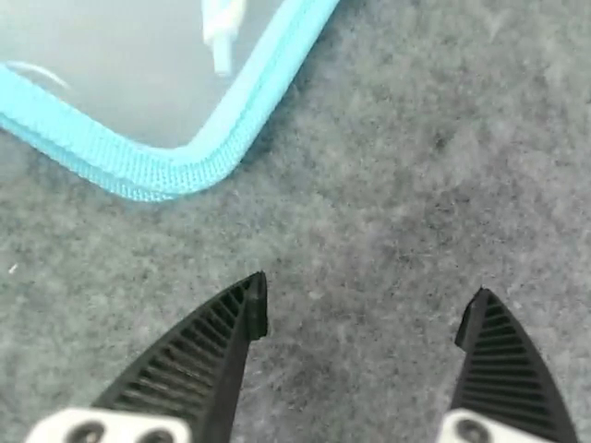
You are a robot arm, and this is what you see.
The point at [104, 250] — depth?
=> Roughly 130 millimeters from the viewpoint.
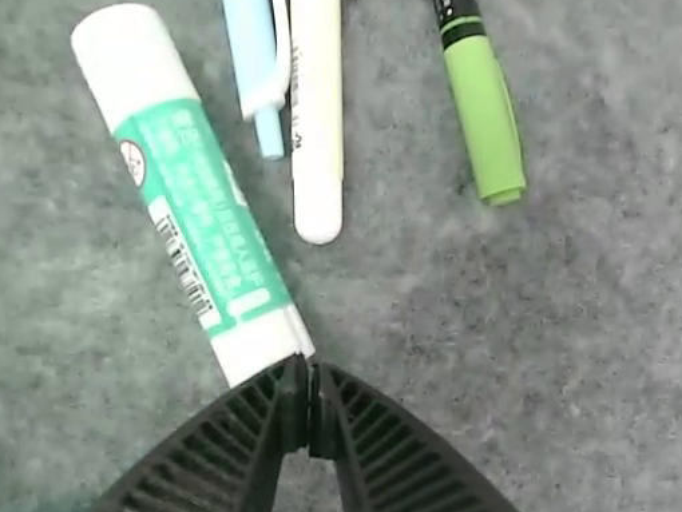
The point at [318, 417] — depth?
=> Roughly 117 millimeters from the viewpoint.
